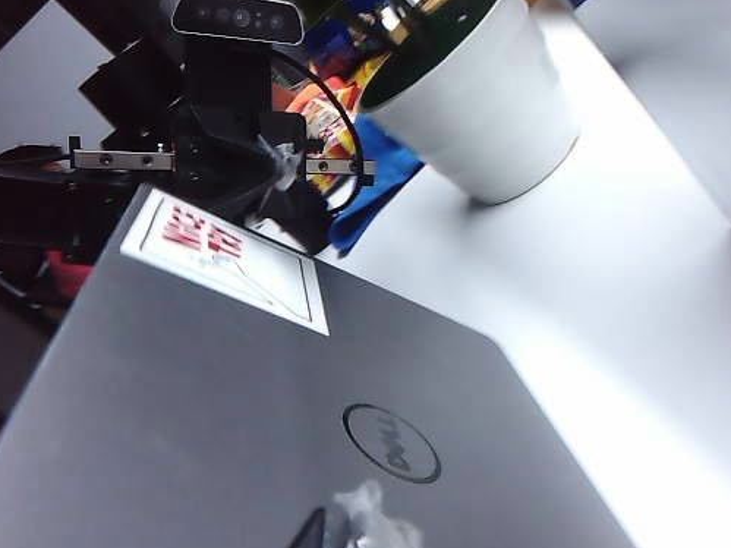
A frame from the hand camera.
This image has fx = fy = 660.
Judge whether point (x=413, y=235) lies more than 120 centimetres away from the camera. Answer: no
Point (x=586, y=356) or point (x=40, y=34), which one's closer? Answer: point (x=586, y=356)
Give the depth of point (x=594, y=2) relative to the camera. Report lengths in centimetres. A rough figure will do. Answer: ~27 centimetres
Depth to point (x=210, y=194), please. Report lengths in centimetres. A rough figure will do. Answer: ~36 centimetres
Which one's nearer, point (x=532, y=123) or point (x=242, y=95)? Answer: point (x=242, y=95)
